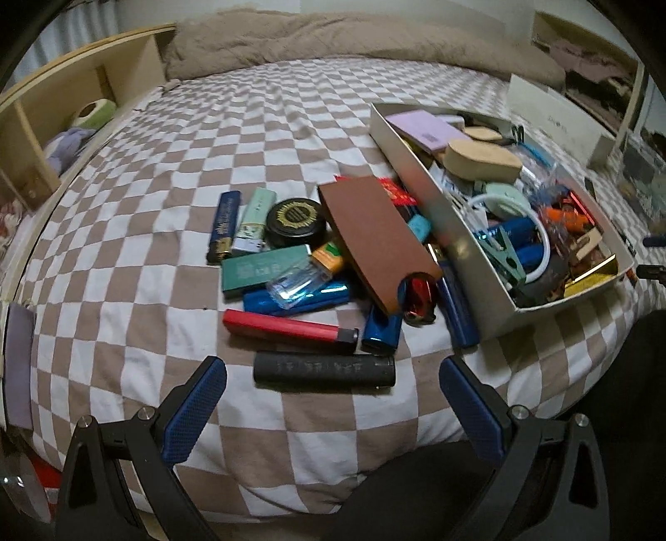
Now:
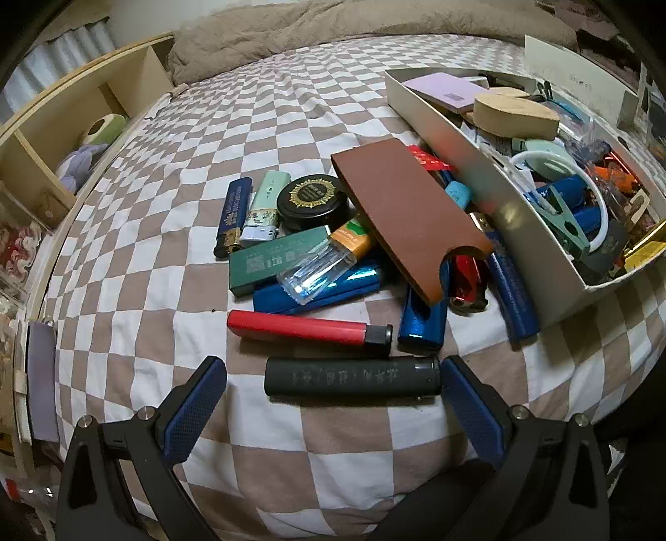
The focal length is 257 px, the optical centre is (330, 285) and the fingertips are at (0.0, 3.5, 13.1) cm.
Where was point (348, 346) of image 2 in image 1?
[323, 343]
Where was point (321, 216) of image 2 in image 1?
[304, 236]
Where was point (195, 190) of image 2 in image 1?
[186, 195]
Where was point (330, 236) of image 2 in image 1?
[311, 255]
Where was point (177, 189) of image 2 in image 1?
[167, 190]
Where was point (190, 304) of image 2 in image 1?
[183, 301]
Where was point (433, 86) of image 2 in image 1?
[412, 124]
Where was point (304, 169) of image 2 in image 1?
[289, 190]
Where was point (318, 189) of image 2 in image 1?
[302, 212]
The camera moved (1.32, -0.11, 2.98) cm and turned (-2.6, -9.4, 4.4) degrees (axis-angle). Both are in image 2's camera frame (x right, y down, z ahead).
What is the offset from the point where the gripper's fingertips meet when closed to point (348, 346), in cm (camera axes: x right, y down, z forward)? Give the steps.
In image 1: (323, 343)
Lens distortion: small
Without the rotation = (323, 343) rotated by (2.6, 9.4, -4.4) degrees = (369, 330)
Disparity in x = 369 - 348 = 21 px
Pixels from centre = 369 - 330 = 39 px
Depth = (focal length · move right - pixels from centre · move ahead) / disparity = (257 · 1.32 - 39 · 2.98) / 21 = (339.24 - 116.22) / 21 = 223.02 / 21 = 10.6 cm
Right of the camera = (x - centre x) · depth / focal length = (348 - 330) · 10.6 / 257 = 0.7 cm
Down from the camera = (y - centre y) · depth / focal length = (346 - 285) · 10.6 / 257 = 2.5 cm
From the fingertips = (right, down, depth) - fingertips = (0.7, 2.5, 10.6) - (0.0, 3.5, 13.1) = (0.7, -1.0, -2.5) cm
Between the fingers? maybe
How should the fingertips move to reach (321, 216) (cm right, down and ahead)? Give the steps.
In image 1: (304, 236)
Lens distortion: small
Without the rotation = (304, 236) rotated by (2.6, 9.4, -4.4) degrees = (342, 225)
Disparity in x = 342 - 321 = 21 px
Pixels from centre = 342 - 330 = 12 px
Depth = (focal length · move right - pixels from centre · move ahead) / disparity = (257 · 1.32 - 12 · 2.98) / 21 = (339.24 - 35.76) / 21 = 303.48 / 21 = 14.5 cm
Right of the camera = (x - centre x) · depth / focal length = (321 - 330) · 14.5 / 257 = -0.5 cm
Down from the camera = (y - centre y) · depth / focal length = (216 - 285) · 14.5 / 257 = -3.9 cm
From the fingertips = (right, down, depth) - fingertips = (-0.5, -3.9, 14.5) - (0.0, 3.5, 13.1) = (-0.5, -7.4, 1.4) cm
Between the fingers? no
